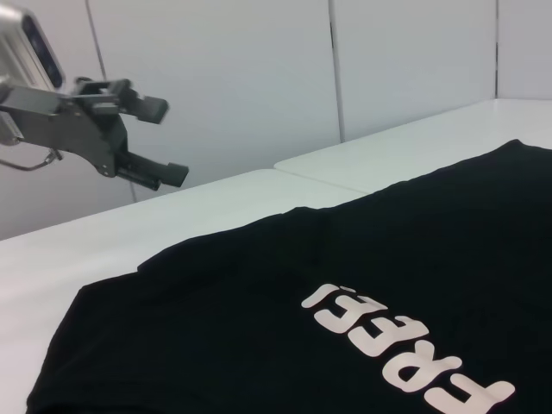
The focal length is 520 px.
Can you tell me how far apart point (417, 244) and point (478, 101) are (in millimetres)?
740

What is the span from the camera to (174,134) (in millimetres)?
833

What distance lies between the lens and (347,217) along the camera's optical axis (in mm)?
594

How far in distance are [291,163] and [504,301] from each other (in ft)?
1.74

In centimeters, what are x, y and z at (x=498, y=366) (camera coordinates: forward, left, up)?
(32.2, -13.3, -9.7)

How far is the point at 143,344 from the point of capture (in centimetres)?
39.3

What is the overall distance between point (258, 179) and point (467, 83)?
561mm

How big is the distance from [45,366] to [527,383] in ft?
1.06

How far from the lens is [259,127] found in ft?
2.95

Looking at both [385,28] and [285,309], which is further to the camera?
[385,28]

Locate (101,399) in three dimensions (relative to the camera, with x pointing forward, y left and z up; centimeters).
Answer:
(33.8, 11.5, -12.3)

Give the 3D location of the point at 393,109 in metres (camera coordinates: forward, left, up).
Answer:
(1.030, -0.221, 0.195)

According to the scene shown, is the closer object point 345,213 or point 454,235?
point 454,235

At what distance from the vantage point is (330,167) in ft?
2.69

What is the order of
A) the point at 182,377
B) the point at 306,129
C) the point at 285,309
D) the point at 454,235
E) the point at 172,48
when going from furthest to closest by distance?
the point at 306,129 → the point at 172,48 → the point at 454,235 → the point at 285,309 → the point at 182,377

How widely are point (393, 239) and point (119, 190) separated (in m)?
0.47

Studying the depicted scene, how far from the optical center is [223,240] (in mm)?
553

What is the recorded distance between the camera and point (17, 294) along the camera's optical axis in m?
0.52

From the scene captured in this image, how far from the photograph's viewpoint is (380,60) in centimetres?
98.4

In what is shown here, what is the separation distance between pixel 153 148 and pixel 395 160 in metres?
0.38

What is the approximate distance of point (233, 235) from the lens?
56.5 cm

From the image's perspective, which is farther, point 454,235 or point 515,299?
point 454,235

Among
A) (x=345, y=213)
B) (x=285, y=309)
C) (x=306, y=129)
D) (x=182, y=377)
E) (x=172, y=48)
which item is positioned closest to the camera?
(x=182, y=377)
